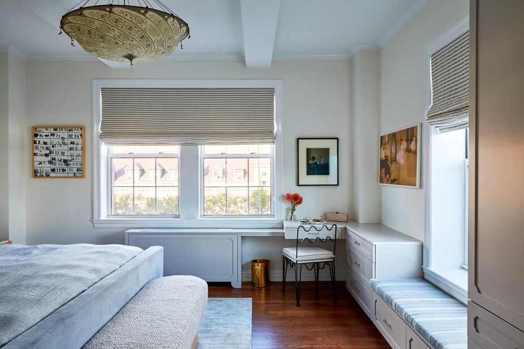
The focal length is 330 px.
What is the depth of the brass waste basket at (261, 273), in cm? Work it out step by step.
Edge pixels: (260, 258), (260, 287)
Actual span: about 34.1 cm
Apparent span = 287 - 258 = 29 px
Depth = focal length * actual span / apparent span = 330 * 34.1 / 29 = 388.0 cm
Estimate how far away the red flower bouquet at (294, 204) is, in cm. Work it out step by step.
Edge pixels: (286, 192), (294, 219)
Actual span: about 33.7 cm
Apparent span = sqrt((294 - 286)^2 + (219 - 192)^2) = 28 px
Depth = focal length * actual span / apparent span = 330 * 33.7 / 28 = 397.2 cm
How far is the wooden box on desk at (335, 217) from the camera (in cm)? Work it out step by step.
Edge pixels: (325, 216), (347, 217)
Actual span: about 27.1 cm
Apparent span = sqrt((347 - 325)^2 + (217 - 216)^2) = 22 px
Depth = focal length * actual span / apparent span = 330 * 27.1 / 22 = 406.5 cm
